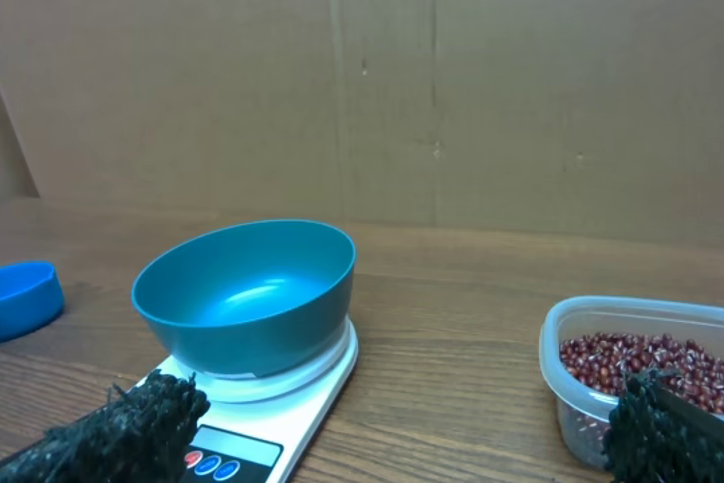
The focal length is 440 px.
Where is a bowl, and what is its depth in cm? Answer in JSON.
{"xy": [242, 295], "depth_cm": 40.6}
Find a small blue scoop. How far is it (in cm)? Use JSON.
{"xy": [24, 297], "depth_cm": 43.1}
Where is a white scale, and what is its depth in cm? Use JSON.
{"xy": [259, 424], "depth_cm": 29.8}
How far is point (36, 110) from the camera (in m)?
0.787
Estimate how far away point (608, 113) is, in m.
0.533
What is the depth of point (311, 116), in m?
0.642
